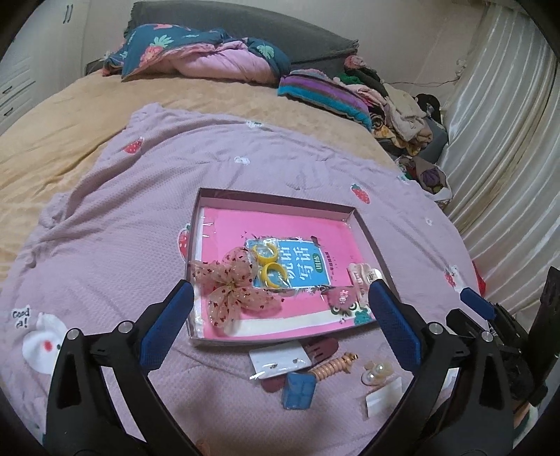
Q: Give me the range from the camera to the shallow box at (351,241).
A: About 0.403 m from the camera.
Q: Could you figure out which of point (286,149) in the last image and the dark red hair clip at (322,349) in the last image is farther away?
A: Point (286,149) in the last image, I'd say.
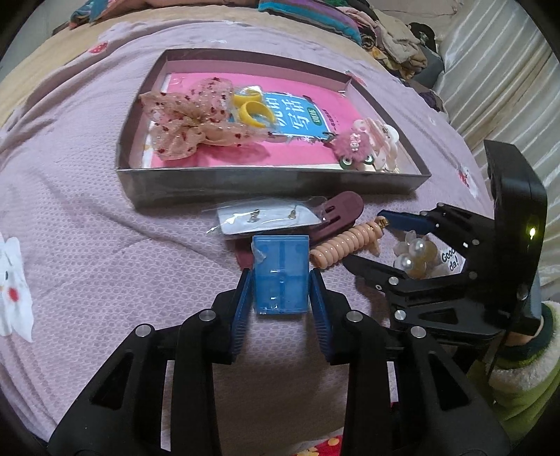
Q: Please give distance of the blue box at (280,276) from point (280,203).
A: Roughly 0.056 m.
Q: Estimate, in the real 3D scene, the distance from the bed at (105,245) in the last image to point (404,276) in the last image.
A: Around 0.205 m.
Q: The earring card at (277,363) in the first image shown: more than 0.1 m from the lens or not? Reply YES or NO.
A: YES
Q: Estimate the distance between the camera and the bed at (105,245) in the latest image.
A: Depth: 0.107 m.
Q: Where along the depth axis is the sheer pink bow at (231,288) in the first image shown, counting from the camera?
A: About 0.237 m from the camera.
